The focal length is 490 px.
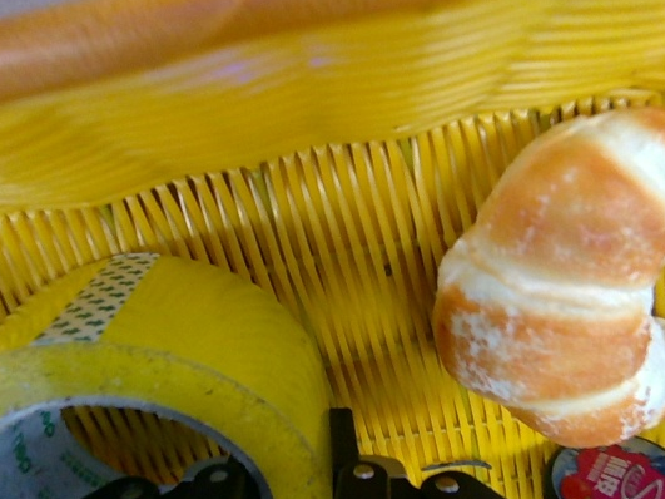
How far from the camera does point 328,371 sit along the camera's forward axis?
0.168m

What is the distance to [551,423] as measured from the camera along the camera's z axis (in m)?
0.129

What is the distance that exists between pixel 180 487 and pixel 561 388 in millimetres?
97

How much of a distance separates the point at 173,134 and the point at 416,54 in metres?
0.053

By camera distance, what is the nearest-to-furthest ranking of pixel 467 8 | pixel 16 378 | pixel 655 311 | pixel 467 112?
pixel 467 8 → pixel 16 378 → pixel 467 112 → pixel 655 311

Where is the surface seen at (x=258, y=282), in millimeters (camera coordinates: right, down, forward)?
(-24, 11, 155)

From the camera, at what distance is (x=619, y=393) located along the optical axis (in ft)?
0.399

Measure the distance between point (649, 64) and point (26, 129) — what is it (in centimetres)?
13.5

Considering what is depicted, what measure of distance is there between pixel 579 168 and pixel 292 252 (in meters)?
0.082

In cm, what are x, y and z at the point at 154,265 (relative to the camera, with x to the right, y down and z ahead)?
(-5.1, 0.5, 14.0)

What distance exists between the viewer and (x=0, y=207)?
130 millimetres

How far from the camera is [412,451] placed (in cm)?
18.2

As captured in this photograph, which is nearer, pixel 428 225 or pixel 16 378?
pixel 16 378

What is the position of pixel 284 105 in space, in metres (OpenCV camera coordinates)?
(-0.010, -0.030, 0.103)

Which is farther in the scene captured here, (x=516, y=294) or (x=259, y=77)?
(x=516, y=294)

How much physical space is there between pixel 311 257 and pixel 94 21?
0.095 metres

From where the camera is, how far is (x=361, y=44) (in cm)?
8.3

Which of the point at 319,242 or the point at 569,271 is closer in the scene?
the point at 569,271

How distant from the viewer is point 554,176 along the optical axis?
11.0cm

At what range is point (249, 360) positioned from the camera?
0.393ft

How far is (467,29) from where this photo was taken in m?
0.084

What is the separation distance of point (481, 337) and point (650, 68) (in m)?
0.079

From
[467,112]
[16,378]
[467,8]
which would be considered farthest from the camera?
[467,112]
